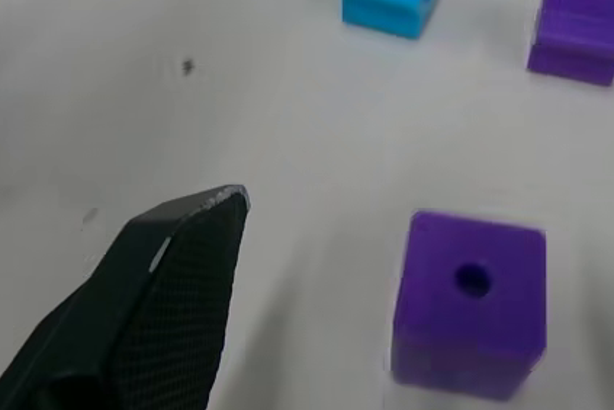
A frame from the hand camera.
The estimated width of the purple cube is 2.8 centimeters.
The depth of the purple cube is 10.8 centimeters.
